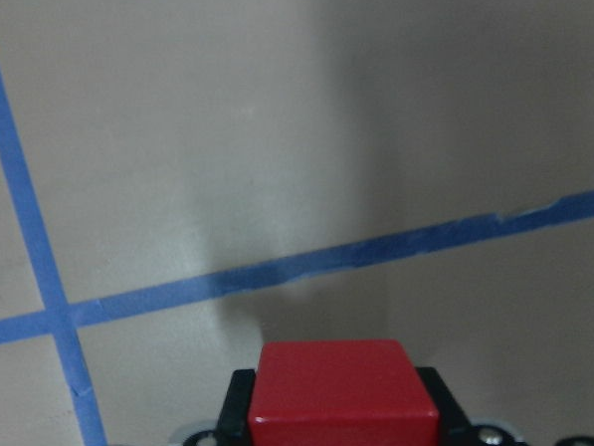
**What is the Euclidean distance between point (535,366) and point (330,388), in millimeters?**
113 millimeters.

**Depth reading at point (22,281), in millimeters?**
199 millimeters.

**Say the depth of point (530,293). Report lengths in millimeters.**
191 millimeters.

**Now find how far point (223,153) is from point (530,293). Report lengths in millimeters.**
141 millimeters.

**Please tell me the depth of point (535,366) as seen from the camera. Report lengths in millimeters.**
194 millimeters.

